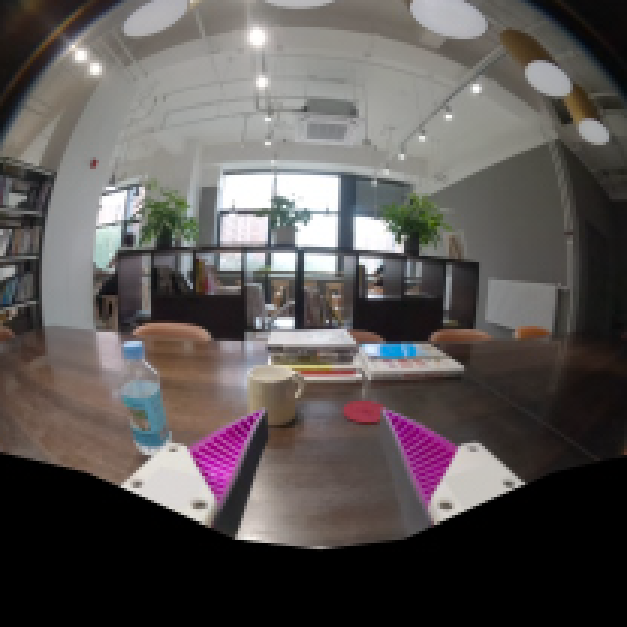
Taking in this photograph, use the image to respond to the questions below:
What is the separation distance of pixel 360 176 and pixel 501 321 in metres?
4.854

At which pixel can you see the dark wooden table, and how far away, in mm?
(315,480), 295 mm

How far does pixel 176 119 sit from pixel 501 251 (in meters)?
6.360

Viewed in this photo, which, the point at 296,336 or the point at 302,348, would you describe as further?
the point at 296,336

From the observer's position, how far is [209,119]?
3676 mm

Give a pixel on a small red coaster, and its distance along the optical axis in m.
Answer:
(360, 411), 0.482 m

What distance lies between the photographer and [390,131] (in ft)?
14.254

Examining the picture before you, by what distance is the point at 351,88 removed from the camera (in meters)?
3.033

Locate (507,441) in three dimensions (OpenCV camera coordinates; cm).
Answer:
(33.6, 22.6, 31.8)

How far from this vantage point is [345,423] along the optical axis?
445 millimetres

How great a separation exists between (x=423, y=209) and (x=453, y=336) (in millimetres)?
1146

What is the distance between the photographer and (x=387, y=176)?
5.871 metres

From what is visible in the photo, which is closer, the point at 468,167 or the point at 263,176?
the point at 468,167

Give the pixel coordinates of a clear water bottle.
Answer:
[143, 399]

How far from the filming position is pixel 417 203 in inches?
69.78

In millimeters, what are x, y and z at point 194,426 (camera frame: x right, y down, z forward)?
(-208, 197, 395)

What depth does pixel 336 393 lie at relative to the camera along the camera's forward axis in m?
0.568

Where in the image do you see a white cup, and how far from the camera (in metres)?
(278, 396), 0.427 metres

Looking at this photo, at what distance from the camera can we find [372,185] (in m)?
6.097

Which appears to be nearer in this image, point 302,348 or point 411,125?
point 302,348

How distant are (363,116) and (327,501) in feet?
17.568
